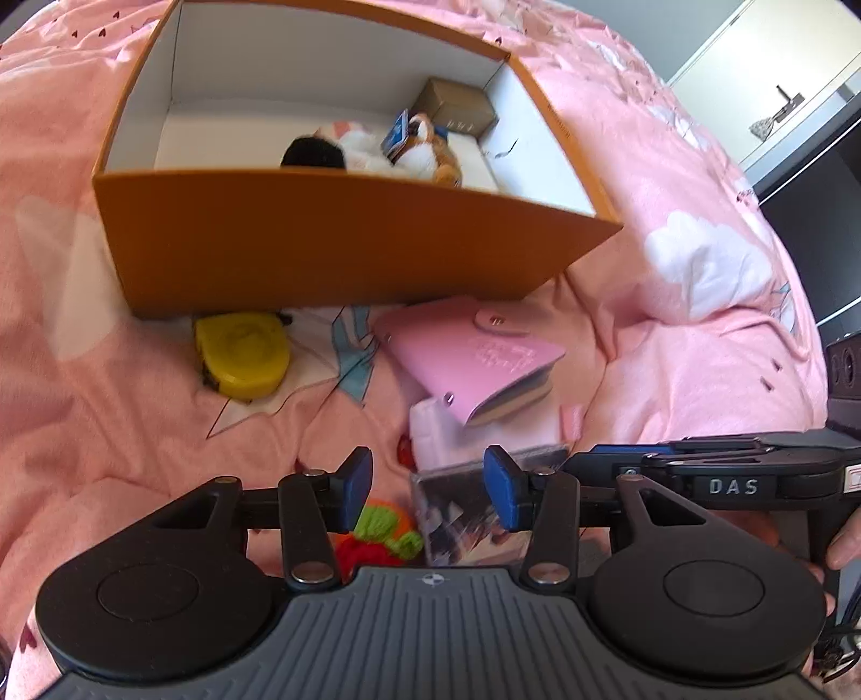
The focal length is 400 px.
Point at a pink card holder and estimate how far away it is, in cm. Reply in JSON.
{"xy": [482, 365], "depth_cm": 22.0}
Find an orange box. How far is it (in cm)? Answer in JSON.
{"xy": [207, 227], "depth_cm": 14.2}
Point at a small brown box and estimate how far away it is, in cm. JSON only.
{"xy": [458, 107], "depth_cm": 30.4}
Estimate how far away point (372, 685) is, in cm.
3.8
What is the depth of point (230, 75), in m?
0.239
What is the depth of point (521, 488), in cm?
10.2
